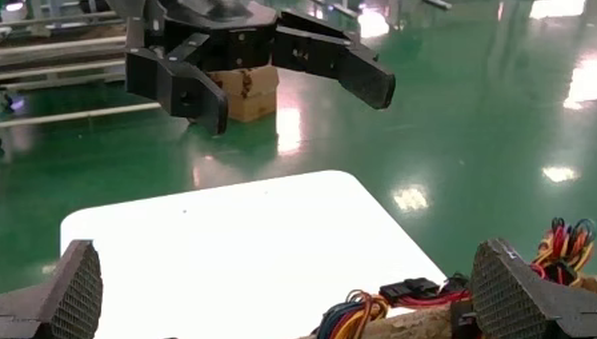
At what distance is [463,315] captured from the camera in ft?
1.349

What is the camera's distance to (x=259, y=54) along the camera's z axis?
386 millimetres

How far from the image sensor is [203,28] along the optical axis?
1.186 feet

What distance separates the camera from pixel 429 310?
1.367 ft

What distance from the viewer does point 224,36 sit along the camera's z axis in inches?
14.25

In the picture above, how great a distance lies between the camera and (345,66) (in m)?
0.388

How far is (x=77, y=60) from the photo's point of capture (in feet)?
8.917
